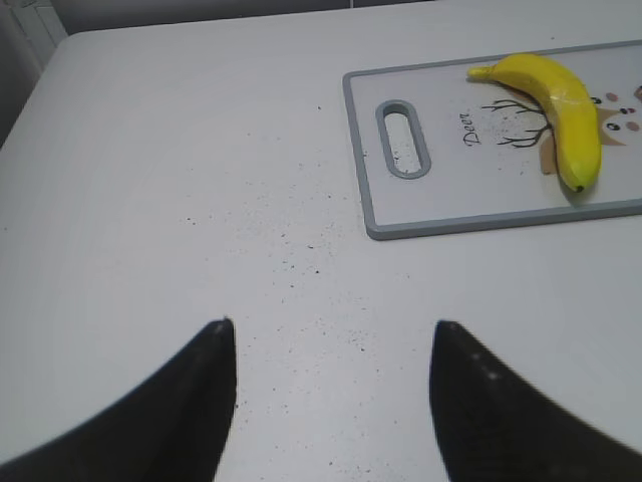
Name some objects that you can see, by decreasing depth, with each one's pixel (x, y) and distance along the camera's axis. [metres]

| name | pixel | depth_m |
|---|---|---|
| gray cutting board | [486, 150] | 0.453 |
| yellow banana | [567, 104] | 0.439 |

